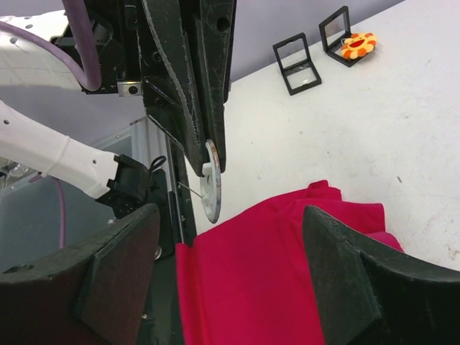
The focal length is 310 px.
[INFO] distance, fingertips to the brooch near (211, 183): 0.02m.
